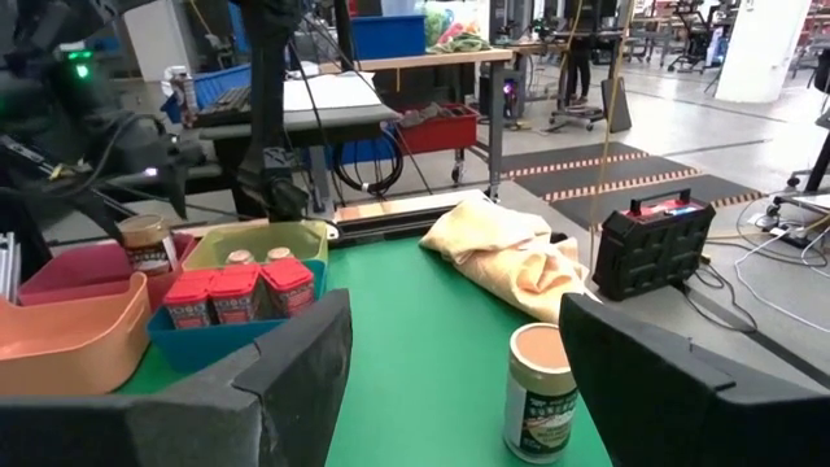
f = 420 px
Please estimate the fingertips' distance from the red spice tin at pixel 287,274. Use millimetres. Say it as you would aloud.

four hundred twenty-seven millimetres

